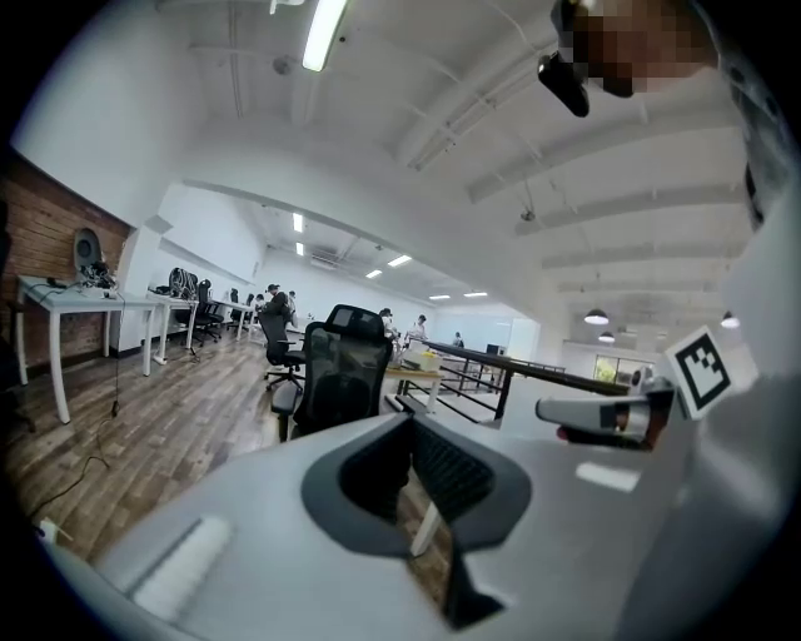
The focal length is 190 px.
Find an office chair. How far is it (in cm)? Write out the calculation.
Location: (339, 376)
Edge pixels: (305, 367), (383, 377)
Span in the image = √((383 - 305)² + (377 - 367)²) = 79 px
Physical span ≈ 45.5 cm
Distance = focal length × physical span / span in the image = 190 × 45.5 / 79 = 109.4 cm
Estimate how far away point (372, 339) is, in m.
1.135
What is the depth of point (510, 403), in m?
0.558
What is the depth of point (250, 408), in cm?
143.5
